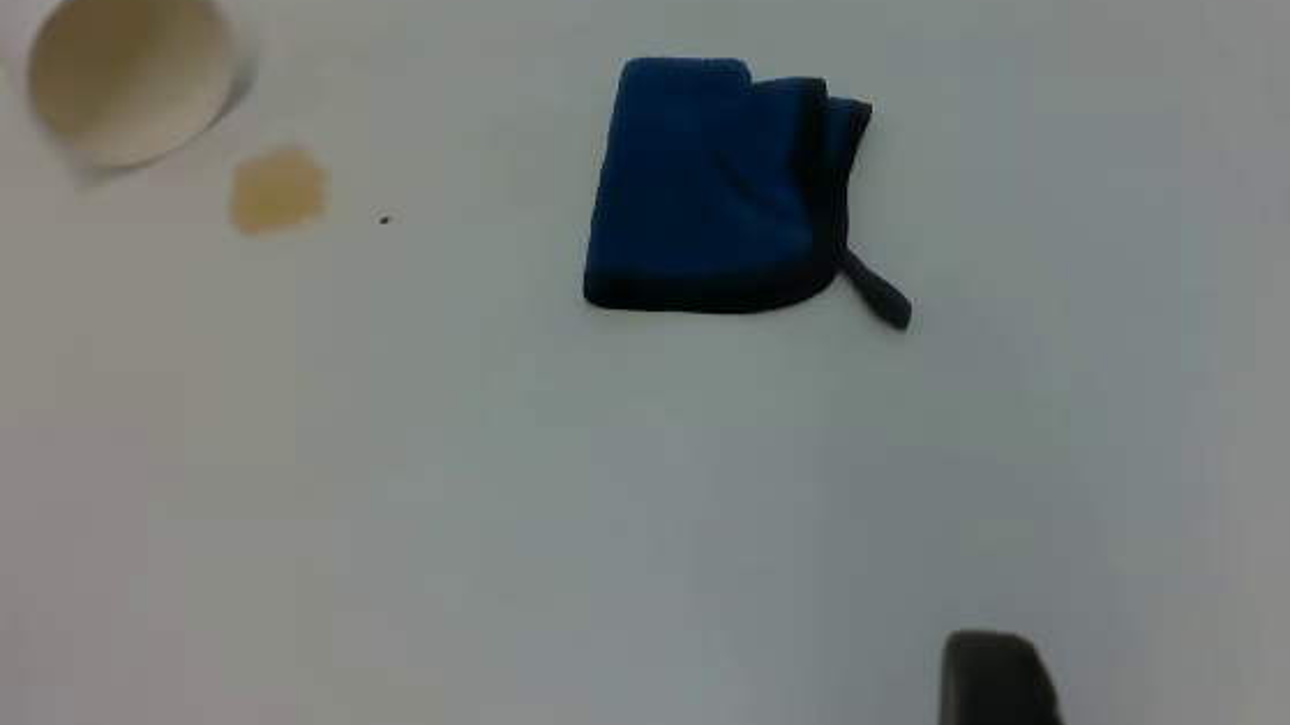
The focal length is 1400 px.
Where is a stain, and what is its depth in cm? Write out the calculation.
Pixel: (278, 190)
Endpoints: (232, 205), (326, 173)
Span in the image = √((326 - 232)² + (205 - 173)²) = 99 px
Physical span ≈ 4.1 cm
Depth = focal length × physical span / span in the image = 1400 × 4.1 / 99 = 58.0 cm
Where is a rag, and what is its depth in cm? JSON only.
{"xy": [714, 190], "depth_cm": 57.7}
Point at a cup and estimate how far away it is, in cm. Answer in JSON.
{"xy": [128, 61], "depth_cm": 60.7}
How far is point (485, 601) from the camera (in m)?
0.496
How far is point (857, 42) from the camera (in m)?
0.635
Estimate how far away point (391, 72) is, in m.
0.636
